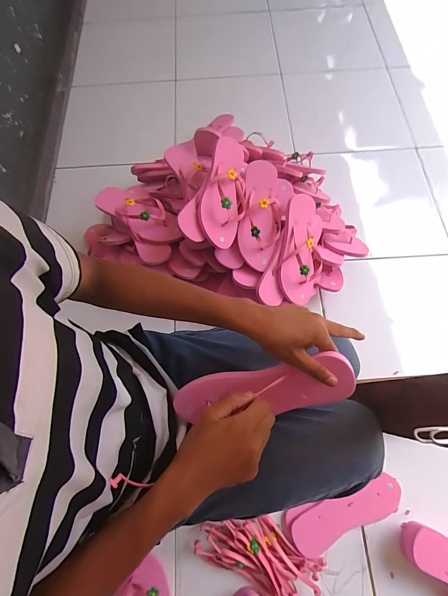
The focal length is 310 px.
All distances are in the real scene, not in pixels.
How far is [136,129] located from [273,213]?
2.881ft

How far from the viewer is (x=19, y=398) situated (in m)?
0.204

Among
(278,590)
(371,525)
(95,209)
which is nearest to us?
(278,590)

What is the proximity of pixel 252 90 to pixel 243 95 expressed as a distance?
37 mm

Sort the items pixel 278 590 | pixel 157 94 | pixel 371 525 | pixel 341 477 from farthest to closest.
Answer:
pixel 157 94, pixel 371 525, pixel 278 590, pixel 341 477

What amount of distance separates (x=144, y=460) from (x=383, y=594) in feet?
1.962

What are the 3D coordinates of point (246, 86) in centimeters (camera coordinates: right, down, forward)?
(8.2, -76.1, 110.2)

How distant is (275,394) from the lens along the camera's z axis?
15.93 inches

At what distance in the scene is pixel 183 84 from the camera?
108.4cm

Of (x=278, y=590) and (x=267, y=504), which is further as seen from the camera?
(x=278, y=590)

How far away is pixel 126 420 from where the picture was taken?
366 mm

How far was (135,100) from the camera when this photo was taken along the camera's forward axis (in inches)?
44.63

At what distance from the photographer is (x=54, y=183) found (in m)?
0.957

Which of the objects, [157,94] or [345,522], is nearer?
[345,522]

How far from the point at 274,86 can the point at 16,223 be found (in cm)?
119.4

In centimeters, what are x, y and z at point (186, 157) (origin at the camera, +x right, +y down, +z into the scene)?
(-9.1, -33.5, 73.2)

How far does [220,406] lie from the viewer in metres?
0.360

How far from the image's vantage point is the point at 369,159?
103.8cm

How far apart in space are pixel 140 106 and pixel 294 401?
121.4 cm

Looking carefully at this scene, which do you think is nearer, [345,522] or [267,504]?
[267,504]

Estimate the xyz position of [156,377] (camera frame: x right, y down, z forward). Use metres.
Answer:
(-0.106, 0.124, 0.479)

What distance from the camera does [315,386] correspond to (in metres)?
0.402

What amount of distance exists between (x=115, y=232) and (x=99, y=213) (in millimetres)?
269
